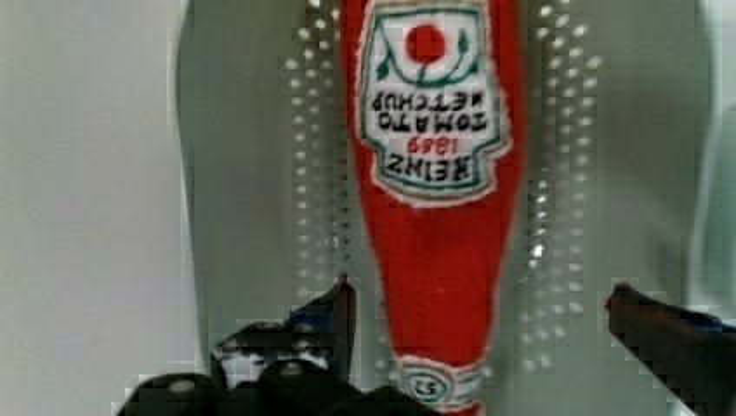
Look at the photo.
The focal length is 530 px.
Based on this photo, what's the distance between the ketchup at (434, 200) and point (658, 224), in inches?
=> 3.7 inches
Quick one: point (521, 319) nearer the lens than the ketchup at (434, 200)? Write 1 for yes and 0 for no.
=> 0
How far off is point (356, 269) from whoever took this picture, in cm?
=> 21.5 centimeters
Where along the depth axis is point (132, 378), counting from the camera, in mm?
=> 215 millimeters
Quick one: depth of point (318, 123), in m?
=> 0.209 meters
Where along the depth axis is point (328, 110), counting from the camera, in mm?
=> 207 millimeters
